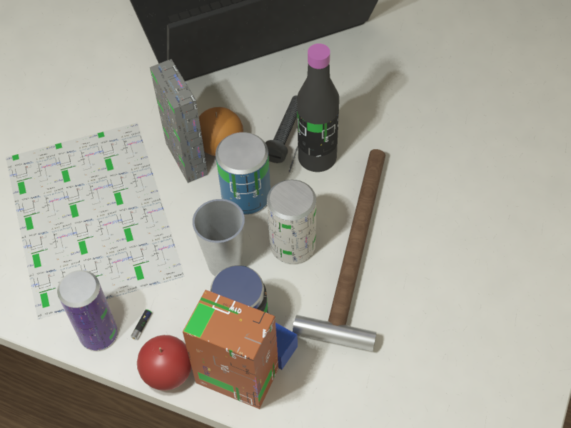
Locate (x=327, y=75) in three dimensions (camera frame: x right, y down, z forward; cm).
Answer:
(5.7, -18.8, 122.0)

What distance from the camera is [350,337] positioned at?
3.911ft

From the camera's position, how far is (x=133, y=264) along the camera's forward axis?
1289 mm

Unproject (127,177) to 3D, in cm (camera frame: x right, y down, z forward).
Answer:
(-24.1, -5.5, 137.3)

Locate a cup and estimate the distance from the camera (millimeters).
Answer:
(218,227), 1253 millimeters

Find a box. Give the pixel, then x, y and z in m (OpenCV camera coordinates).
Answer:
[179,120], at (-0.146, -0.130, 1.244)

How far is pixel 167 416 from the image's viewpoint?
2.104 metres

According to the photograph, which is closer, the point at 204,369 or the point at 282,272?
the point at 204,369

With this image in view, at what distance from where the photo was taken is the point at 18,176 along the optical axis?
137.9 centimetres

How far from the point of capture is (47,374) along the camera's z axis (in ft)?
7.116

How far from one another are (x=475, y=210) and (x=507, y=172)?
0.294ft

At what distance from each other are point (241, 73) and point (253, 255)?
0.350 metres

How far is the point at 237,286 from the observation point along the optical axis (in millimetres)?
1142

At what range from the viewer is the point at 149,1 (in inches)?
61.71

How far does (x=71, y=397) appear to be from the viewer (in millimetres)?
2136

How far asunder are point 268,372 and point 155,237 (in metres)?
0.292

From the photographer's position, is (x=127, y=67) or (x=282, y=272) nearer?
(x=282, y=272)

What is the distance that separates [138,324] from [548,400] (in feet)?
1.806

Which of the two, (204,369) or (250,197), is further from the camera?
(250,197)
